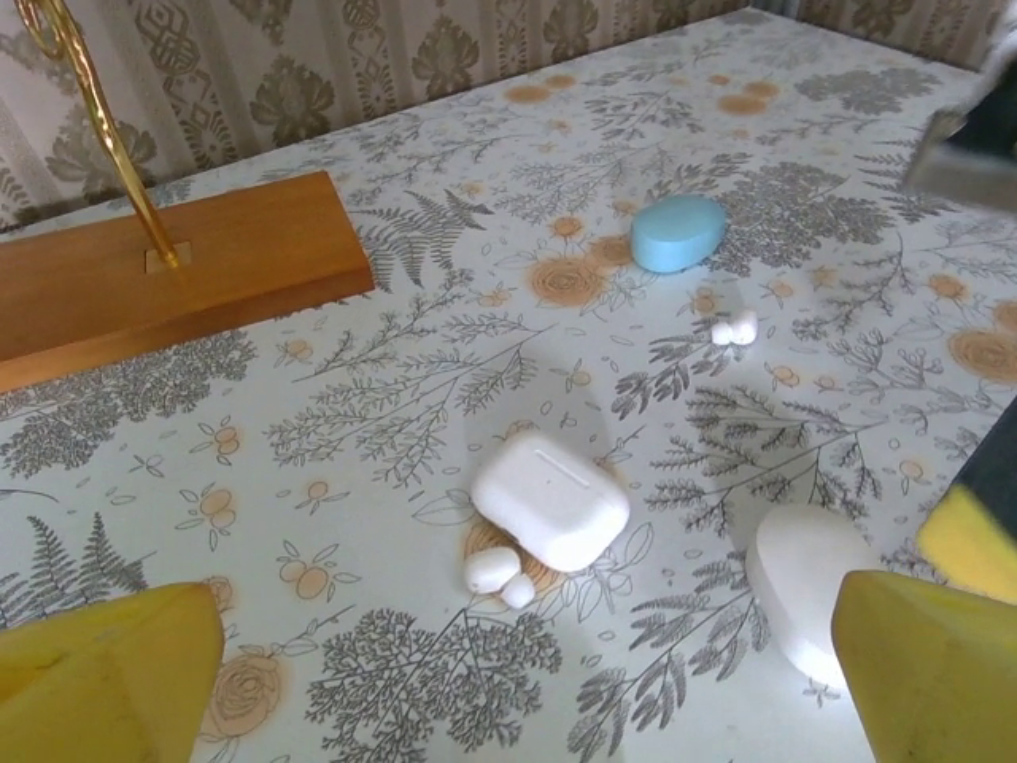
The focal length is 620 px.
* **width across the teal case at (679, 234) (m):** 0.054
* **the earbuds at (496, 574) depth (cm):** 22.3
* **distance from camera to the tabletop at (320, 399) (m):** 0.300
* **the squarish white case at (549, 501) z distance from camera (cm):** 23.3
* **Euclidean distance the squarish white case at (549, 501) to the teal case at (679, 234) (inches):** 7.4
